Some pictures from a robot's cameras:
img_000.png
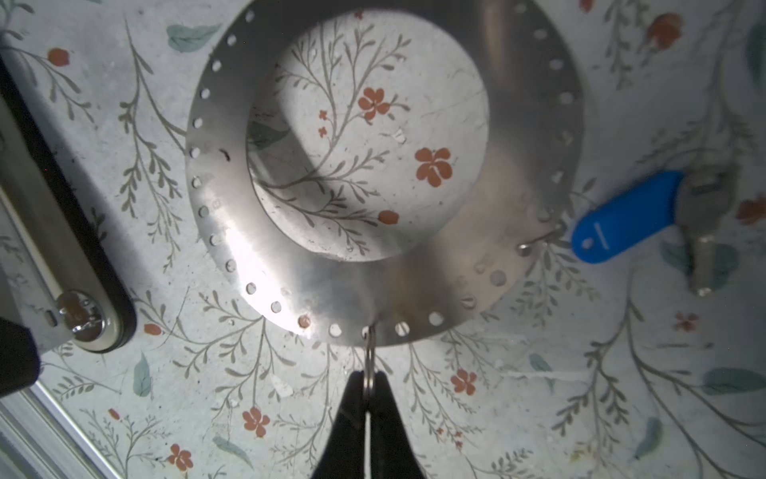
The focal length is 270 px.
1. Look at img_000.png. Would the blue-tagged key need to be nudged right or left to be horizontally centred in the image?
left
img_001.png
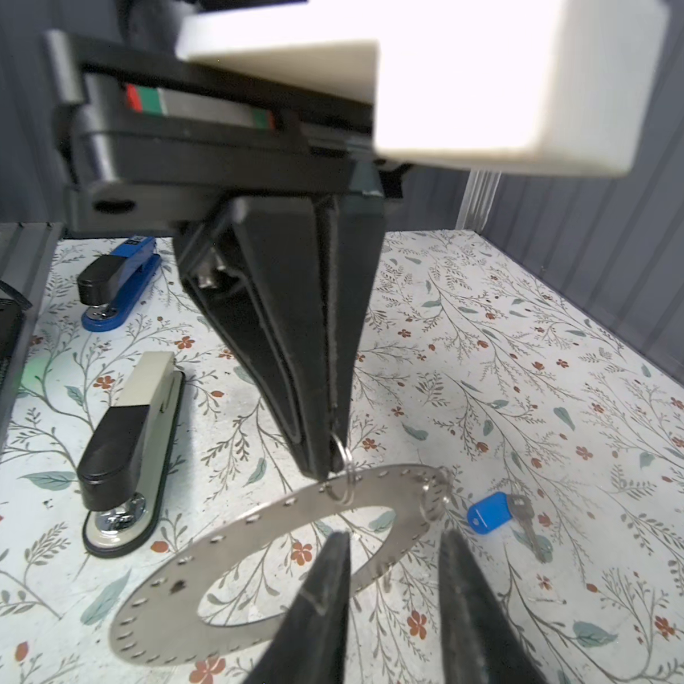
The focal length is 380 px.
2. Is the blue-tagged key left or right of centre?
right
